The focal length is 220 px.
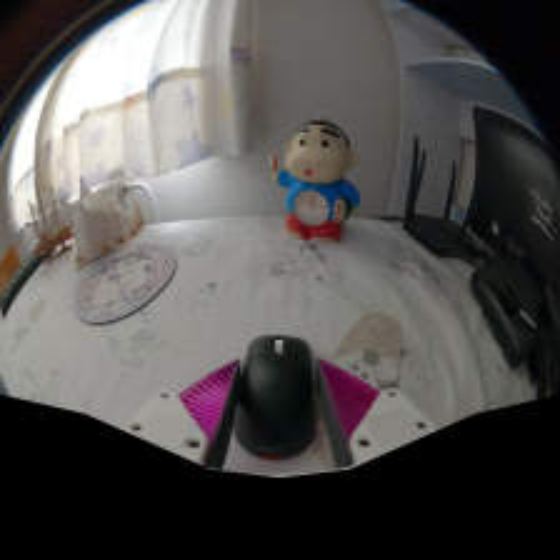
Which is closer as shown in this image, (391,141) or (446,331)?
(446,331)

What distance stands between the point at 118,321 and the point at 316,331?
0.26 m

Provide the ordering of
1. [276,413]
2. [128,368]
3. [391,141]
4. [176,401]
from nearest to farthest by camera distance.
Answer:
[176,401] → [276,413] → [128,368] → [391,141]

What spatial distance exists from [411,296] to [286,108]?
60.5 centimetres

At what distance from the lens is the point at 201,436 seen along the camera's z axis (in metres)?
0.07

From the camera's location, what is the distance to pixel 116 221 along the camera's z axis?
1.229 feet

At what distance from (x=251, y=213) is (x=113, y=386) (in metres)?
0.66

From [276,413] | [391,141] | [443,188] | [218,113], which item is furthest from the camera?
[443,188]

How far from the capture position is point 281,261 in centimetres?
34.6

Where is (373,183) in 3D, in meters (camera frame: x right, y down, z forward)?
(0.309, -0.315, 0.628)

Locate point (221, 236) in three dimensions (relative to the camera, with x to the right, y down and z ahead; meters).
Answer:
(-0.115, -0.084, 0.411)

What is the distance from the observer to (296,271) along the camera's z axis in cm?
32.7

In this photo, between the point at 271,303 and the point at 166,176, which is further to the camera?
the point at 166,176

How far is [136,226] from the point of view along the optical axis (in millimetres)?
444

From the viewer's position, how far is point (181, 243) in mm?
393

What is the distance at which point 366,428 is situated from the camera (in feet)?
0.23

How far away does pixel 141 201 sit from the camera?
0.63 metres

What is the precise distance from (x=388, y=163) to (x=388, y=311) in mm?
566

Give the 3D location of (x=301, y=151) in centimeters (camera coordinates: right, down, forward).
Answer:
(3.2, -19.7, 29.5)

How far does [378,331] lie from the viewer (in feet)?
0.78

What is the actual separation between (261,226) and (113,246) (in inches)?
13.49
